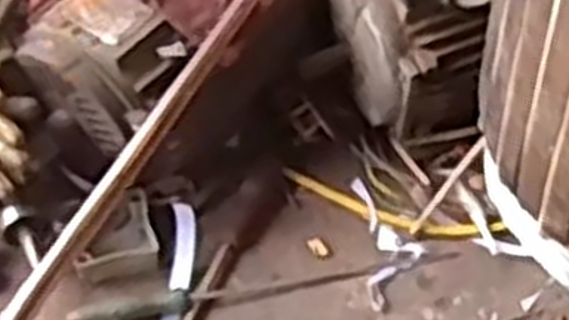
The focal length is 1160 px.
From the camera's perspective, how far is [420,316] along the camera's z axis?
1.026m

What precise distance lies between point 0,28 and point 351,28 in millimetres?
299

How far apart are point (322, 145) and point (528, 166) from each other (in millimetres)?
542

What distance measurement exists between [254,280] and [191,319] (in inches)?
2.57

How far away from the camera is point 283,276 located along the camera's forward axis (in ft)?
3.414

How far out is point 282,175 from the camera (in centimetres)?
109.4

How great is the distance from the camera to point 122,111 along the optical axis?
0.972m

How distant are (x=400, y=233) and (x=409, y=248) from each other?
1.7cm

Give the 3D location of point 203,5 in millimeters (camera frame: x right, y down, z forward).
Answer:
(-67, -130, 989)

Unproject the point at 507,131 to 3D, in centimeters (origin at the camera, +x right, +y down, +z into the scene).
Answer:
(11.4, -1.5, 58.7)

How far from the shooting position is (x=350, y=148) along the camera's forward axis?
1103 millimetres

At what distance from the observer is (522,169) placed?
58.7 centimetres

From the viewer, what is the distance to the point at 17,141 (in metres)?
0.964

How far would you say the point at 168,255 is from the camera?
1.034m

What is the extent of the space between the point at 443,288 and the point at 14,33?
43.4 cm

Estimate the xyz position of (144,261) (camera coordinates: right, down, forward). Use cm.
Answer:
(-12.2, 8.9, 103.7)

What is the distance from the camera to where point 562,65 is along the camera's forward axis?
513 millimetres
